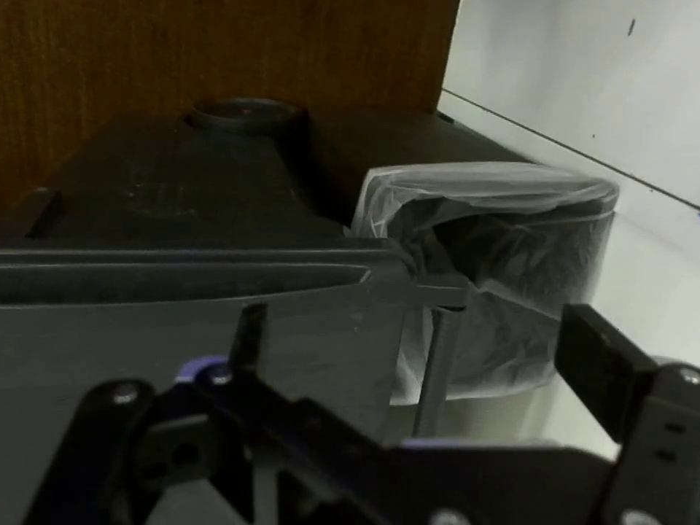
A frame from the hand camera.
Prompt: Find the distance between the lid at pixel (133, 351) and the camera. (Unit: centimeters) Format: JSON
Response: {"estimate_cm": 48.0}

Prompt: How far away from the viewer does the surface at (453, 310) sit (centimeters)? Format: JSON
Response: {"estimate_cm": 58.2}

